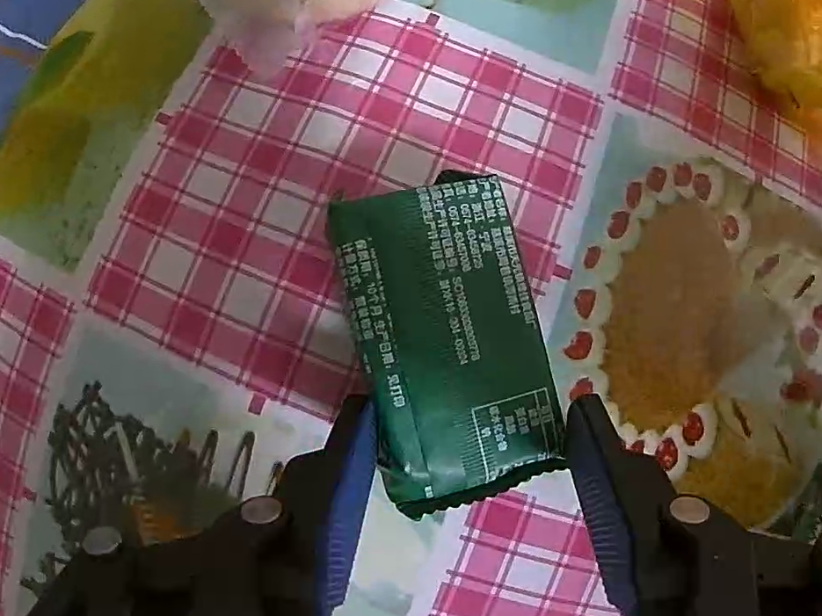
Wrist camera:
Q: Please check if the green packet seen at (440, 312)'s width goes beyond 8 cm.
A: No
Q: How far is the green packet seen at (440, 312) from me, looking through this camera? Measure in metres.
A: 0.115 m
